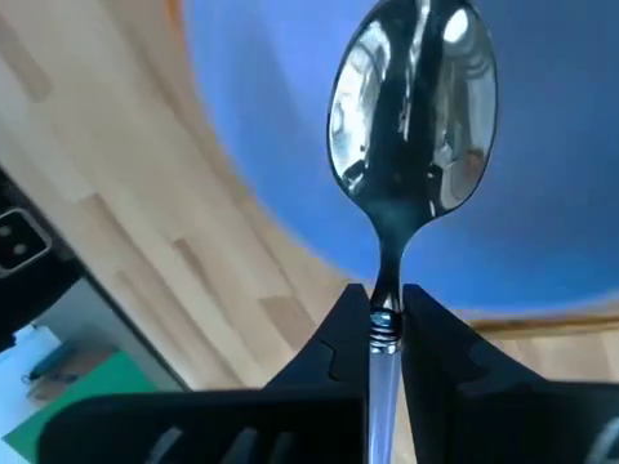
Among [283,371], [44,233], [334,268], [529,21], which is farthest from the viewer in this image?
[44,233]

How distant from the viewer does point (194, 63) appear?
22.5 cm

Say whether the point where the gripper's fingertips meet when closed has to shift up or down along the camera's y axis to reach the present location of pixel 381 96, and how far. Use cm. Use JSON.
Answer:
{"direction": "up", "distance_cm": 4.9}

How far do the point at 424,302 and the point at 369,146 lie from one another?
0.038 meters

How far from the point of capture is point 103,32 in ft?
0.798

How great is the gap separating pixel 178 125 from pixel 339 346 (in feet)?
0.718

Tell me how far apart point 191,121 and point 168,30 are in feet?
0.160

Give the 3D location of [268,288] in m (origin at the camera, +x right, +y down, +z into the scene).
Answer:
(-0.028, 0.040, 0.303)

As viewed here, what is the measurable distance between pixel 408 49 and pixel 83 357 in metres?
2.596

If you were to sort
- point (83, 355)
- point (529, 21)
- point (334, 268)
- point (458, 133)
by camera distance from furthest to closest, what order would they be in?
point (83, 355) → point (334, 268) → point (529, 21) → point (458, 133)

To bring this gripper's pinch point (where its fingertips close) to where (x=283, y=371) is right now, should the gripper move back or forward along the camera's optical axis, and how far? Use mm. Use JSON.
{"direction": "back", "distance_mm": 44}

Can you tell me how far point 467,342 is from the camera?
0.072 m

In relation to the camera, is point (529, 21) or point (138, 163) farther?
point (138, 163)

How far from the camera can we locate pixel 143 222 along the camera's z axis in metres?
0.327

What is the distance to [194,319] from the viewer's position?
37.3 cm

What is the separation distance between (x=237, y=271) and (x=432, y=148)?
232 mm

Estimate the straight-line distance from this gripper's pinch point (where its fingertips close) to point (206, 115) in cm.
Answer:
17.7

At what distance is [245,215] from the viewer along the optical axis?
272 millimetres

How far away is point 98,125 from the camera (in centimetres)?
28.8

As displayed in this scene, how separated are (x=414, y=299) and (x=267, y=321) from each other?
0.246m

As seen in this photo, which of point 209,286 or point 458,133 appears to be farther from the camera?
point 209,286

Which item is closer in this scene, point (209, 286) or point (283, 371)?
point (283, 371)

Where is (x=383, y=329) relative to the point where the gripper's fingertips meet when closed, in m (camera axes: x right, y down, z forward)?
(-0.006, 0.000, -0.029)

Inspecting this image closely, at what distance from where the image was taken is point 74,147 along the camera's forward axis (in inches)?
12.35

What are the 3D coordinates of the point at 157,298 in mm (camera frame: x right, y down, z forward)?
(-133, 59, 381)

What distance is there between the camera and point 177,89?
24.1 cm

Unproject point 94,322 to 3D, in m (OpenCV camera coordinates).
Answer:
(-1.118, 0.477, 2.278)
